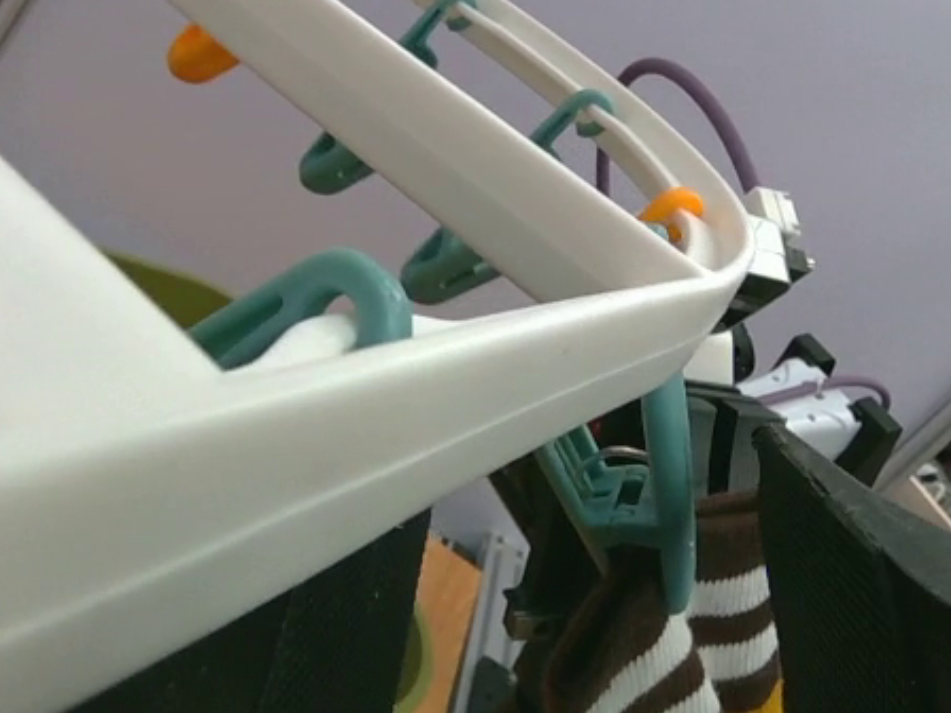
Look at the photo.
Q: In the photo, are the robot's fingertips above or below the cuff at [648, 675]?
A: above
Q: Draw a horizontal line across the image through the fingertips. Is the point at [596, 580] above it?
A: no
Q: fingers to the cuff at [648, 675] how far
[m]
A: 0.116 meters
